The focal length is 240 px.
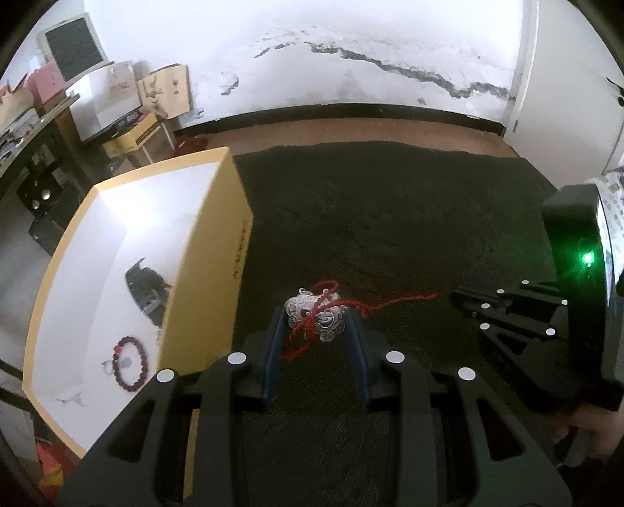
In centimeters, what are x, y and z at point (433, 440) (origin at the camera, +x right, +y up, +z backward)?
(3.1, -4.8, -4.1)

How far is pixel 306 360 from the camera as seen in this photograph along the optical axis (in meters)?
0.203

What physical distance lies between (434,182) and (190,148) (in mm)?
1390

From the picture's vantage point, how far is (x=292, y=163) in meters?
0.371

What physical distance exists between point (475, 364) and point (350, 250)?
189 mm

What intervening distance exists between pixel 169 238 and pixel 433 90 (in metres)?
1.681

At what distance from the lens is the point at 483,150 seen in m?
1.165

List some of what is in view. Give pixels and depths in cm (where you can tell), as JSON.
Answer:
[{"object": "cracked white wall", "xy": [390, 66], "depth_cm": 107.3}, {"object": "green light", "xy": [585, 257]}, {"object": "open yellow box", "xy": [218, 273], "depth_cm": 19.5}, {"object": "silver lock-shaped pendant", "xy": [319, 318], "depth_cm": 11.5}, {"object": "dark red bead bracelet", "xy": [131, 363]}, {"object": "red cord", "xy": [403, 298]}]

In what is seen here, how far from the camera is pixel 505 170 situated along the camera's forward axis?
1.147 ft

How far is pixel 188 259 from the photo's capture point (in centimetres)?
14.7

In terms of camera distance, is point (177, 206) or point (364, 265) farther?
point (177, 206)

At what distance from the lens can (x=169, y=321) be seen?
4.69 inches

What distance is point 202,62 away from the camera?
994 mm

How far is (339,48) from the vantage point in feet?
3.285

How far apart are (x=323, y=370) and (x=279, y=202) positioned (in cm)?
22.0

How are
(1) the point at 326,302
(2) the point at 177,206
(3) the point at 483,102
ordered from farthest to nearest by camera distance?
(3) the point at 483,102, (2) the point at 177,206, (1) the point at 326,302

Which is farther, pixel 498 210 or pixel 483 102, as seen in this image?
pixel 483 102

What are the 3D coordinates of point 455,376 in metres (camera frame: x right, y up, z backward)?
(0.048, -0.042, -0.062)
